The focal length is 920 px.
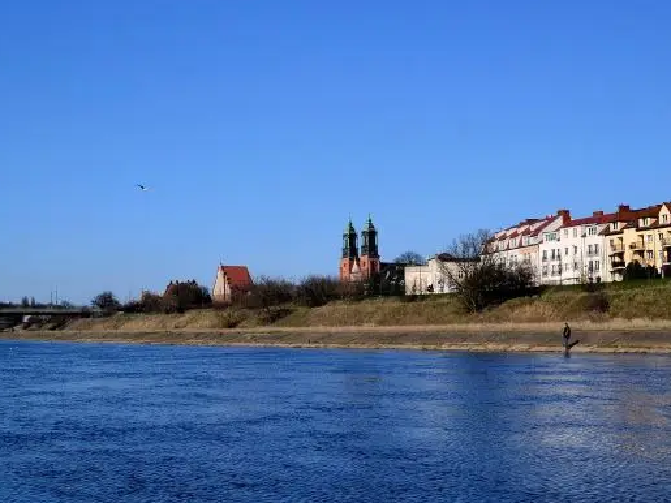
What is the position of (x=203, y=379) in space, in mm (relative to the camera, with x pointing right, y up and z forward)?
(-7103, -6948, 50233)

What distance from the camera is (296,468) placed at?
20.7 meters

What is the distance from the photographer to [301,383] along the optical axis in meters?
45.2

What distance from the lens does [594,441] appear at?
23587mm

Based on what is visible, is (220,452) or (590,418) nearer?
(220,452)

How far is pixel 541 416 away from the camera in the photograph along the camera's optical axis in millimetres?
29035

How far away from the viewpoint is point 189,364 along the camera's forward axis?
221 ft

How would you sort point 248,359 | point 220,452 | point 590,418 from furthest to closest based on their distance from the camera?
point 248,359 → point 590,418 → point 220,452

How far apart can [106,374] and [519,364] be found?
83.5 feet

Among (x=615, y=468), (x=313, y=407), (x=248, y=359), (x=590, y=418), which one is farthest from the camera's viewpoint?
(x=248, y=359)

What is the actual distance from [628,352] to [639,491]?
4835 centimetres

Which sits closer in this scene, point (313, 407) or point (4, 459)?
point (4, 459)

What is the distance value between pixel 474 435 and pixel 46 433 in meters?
12.7

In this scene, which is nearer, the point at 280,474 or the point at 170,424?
the point at 280,474

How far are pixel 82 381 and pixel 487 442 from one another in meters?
33.0

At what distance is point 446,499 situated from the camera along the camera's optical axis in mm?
17082

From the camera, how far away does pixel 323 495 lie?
1776 cm

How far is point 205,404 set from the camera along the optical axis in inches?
1419

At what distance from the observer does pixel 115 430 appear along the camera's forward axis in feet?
92.6

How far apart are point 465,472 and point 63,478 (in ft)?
28.5

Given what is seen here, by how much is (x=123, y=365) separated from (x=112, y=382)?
61.9 ft

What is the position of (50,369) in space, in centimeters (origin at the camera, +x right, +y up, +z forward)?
(-1973, -818, 6486)

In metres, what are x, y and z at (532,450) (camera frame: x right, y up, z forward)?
(4.84, -4.89, 22.42)
